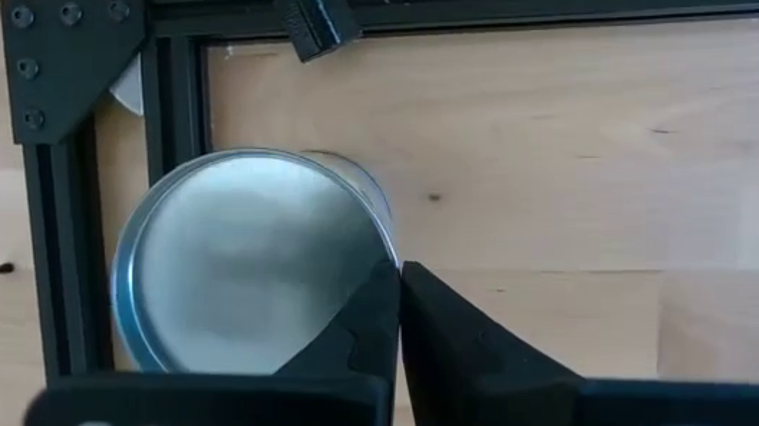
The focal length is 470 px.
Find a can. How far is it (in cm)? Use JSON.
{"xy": [256, 240], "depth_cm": 11.7}
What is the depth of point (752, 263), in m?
0.19
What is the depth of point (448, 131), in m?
0.19
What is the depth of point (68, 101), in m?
0.18
